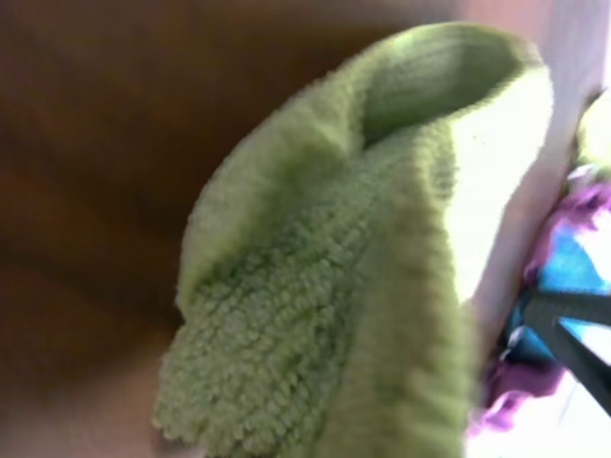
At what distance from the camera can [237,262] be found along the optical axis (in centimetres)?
7.5

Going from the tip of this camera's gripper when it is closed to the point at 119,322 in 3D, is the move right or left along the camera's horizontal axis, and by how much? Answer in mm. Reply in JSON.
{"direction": "left", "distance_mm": 41}

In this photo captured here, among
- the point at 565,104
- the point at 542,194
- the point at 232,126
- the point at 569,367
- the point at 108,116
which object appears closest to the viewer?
the point at 108,116

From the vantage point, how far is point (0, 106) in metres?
0.061

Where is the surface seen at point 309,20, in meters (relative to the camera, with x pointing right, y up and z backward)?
(0.001, 0.052, -0.103)

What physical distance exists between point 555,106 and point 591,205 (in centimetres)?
27.0

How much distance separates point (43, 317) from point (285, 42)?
0.256ft

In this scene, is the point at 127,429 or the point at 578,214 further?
the point at 578,214

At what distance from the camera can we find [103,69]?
70 millimetres

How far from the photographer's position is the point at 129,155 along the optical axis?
3.09 inches

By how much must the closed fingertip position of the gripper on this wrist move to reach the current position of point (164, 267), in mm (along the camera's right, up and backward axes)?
(-33, 25, 2)

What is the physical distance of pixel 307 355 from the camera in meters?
0.065

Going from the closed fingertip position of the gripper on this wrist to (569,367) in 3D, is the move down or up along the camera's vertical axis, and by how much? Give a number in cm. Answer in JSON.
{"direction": "down", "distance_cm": 3.3}

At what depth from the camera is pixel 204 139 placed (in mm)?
90

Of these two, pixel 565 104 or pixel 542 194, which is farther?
pixel 542 194

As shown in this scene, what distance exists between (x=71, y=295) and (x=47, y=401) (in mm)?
23

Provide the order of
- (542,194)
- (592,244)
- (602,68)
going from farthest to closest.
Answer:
(592,244)
(602,68)
(542,194)

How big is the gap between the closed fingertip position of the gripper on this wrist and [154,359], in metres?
0.037

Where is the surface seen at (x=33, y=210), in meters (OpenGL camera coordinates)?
(-0.045, 0.003, -0.069)

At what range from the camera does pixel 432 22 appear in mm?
149

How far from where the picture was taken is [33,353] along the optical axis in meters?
0.076

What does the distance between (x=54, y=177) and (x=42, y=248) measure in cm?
1.3

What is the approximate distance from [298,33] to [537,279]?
19.51 inches

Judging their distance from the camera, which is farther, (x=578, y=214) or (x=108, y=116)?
(x=578, y=214)

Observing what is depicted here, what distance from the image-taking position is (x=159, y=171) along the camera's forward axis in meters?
0.084

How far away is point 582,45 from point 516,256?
0.701 feet

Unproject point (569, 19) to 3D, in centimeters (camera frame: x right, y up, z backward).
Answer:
(19.7, 15.7, -30.2)
